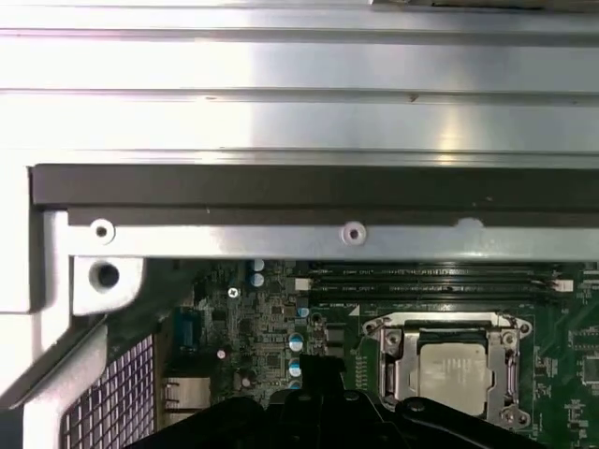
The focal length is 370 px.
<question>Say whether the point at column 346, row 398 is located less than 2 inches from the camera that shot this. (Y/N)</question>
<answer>N</answer>
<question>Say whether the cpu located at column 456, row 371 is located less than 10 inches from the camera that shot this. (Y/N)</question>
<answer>Y</answer>
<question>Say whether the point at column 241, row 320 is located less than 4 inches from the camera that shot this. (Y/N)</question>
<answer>N</answer>
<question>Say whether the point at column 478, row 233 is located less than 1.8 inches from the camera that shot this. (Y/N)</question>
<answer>N</answer>
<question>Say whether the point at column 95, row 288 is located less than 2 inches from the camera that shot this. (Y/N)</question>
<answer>N</answer>
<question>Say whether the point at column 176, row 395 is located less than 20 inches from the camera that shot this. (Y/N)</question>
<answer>Y</answer>
